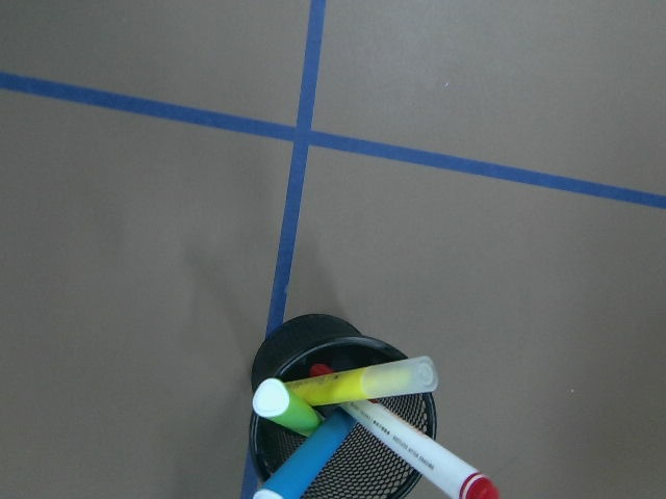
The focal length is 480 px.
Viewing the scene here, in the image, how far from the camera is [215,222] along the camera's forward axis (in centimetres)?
30.9

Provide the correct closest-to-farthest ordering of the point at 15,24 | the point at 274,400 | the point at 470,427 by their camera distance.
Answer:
the point at 274,400 → the point at 15,24 → the point at 470,427

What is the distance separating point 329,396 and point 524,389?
175 mm

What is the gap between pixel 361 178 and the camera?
0.327 m

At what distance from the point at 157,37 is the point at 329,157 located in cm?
13.1

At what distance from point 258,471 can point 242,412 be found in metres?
0.096

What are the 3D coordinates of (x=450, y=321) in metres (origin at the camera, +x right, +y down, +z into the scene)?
(0.082, 0.052, 0.339)

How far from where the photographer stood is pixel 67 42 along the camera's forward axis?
29.2cm

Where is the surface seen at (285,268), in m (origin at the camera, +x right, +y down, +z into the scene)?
(-0.031, 0.014, 0.317)

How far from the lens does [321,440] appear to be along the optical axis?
0.809ft

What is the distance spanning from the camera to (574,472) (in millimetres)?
358

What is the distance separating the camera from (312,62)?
0.320 m

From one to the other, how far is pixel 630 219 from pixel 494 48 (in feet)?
0.546

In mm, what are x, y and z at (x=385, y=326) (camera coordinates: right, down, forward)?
(36, 54, 330)

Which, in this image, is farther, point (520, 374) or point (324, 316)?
point (520, 374)

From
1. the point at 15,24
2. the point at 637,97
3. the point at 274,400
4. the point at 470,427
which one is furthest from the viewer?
the point at 637,97

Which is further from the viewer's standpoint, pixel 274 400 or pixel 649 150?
pixel 649 150

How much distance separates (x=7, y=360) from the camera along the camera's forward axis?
28.6cm

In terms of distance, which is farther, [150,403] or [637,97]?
[637,97]

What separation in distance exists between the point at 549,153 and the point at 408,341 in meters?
0.173

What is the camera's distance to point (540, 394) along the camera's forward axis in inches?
13.87

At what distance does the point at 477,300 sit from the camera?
1.124 feet

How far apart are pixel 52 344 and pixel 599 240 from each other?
0.383 meters
